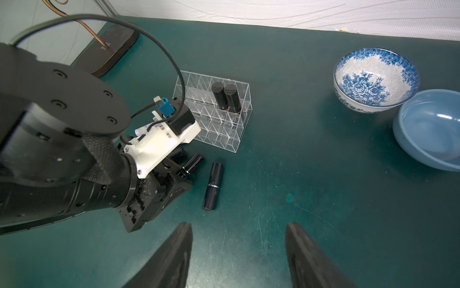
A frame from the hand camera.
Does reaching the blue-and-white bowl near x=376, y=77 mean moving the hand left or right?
Right.

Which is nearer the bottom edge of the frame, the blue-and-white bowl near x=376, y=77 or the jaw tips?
The jaw tips.

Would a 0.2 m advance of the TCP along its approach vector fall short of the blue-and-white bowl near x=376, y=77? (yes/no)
Yes.

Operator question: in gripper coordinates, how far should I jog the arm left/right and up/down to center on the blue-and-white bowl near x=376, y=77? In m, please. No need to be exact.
Right by 0.26 m, up by 0.05 m.

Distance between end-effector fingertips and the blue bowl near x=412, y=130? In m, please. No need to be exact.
0.35 m.

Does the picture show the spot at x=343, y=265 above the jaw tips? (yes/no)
No.

